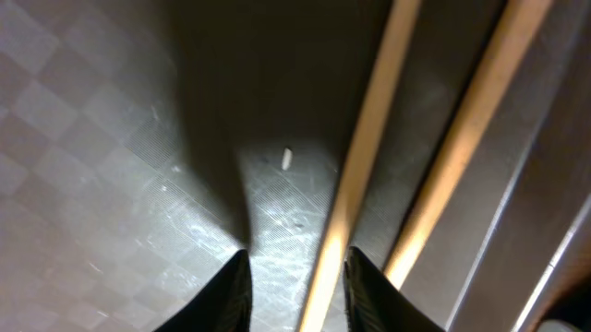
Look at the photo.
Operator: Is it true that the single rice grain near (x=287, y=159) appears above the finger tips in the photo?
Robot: Yes.
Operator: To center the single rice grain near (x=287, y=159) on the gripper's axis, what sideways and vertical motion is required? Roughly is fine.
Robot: Left 0.00m and up 0.04m.
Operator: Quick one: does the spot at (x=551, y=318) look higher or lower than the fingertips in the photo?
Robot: Lower.
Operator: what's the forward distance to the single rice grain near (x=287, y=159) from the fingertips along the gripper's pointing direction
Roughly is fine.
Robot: Approximately 0.01m.
